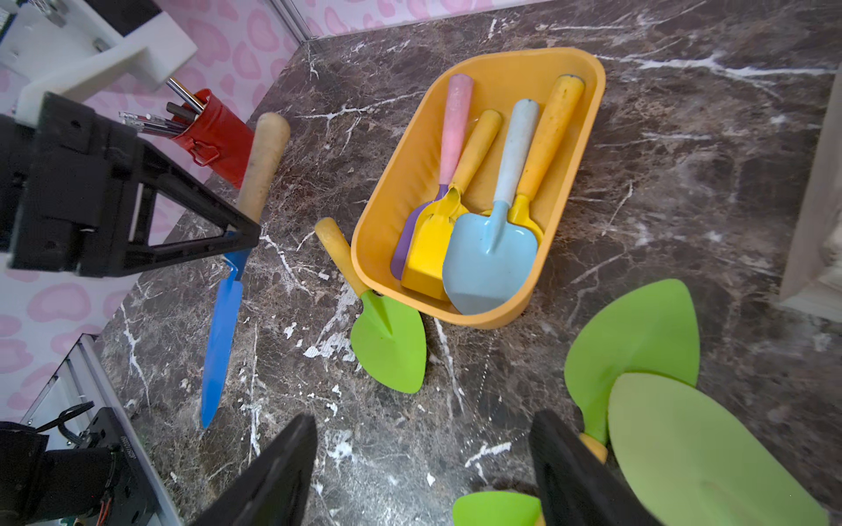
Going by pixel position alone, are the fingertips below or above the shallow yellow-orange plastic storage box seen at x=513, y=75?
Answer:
In the photo, the fingertips are below the shallow yellow-orange plastic storage box seen at x=513, y=75.
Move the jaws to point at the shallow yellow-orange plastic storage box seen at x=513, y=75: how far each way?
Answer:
Approximately 9.3 centimeters to the right and 11.3 centimeters up.
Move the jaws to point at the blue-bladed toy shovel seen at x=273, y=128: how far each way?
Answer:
Approximately 9.9 centimeters to the left and 7.5 centimeters up.
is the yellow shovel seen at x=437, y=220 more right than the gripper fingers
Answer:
Yes
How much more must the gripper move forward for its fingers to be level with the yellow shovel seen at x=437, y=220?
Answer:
Roughly 20.7 centimeters.
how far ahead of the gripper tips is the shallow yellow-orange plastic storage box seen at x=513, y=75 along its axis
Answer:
27.8 centimeters in the pointing direction.
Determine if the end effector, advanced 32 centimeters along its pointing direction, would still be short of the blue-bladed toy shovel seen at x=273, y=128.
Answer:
No
